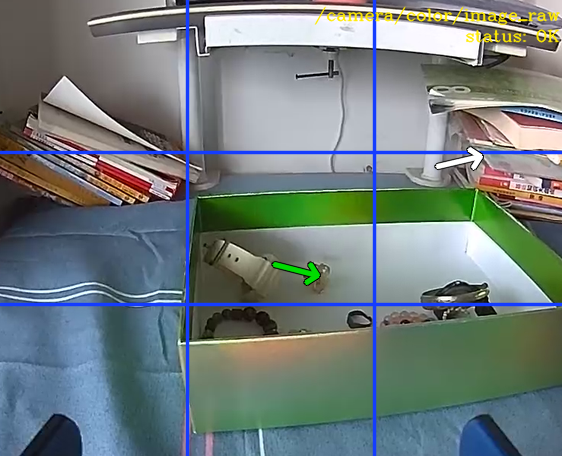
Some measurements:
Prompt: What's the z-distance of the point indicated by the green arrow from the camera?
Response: ~15.6 inches.

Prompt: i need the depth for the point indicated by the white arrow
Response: ~19.9 inches.

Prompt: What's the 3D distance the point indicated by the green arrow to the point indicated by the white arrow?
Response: ~10.2 inches.

